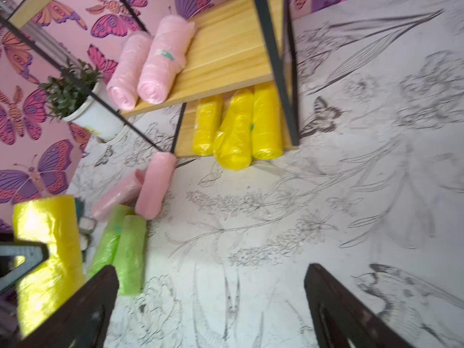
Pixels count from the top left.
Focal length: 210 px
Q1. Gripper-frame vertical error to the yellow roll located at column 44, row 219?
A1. 5.4 cm down

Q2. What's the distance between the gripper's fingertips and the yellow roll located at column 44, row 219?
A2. 19.6 cm

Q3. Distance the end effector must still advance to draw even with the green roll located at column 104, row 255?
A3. 23.4 cm

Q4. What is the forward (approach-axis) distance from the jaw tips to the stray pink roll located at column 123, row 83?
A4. 28.2 cm

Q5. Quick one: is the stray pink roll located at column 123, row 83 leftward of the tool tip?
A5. yes

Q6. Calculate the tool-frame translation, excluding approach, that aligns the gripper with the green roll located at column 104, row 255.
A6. 21.6 cm left and 26.7 cm down

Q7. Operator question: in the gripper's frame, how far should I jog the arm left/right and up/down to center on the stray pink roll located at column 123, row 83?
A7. 14.0 cm left and 3.9 cm up

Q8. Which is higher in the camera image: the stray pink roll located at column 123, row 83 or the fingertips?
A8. the stray pink roll located at column 123, row 83

